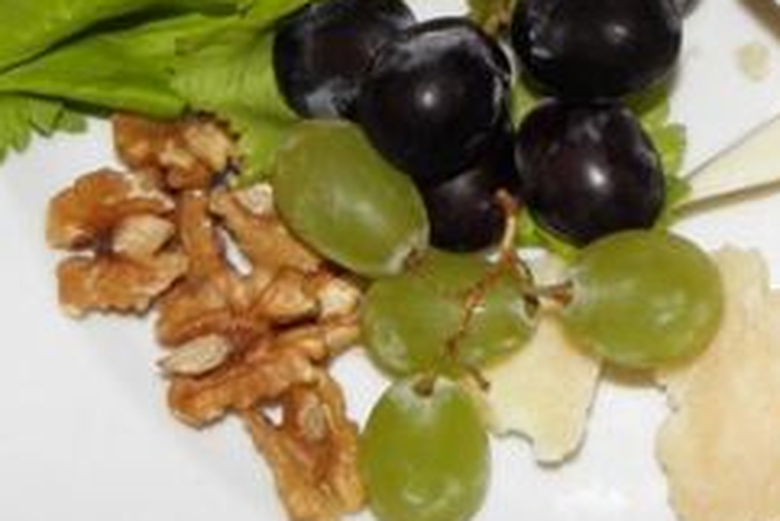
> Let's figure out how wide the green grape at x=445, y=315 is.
1.8 cm
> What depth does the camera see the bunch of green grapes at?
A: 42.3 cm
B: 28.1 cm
A
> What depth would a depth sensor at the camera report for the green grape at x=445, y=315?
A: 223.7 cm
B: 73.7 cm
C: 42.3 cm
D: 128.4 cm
C
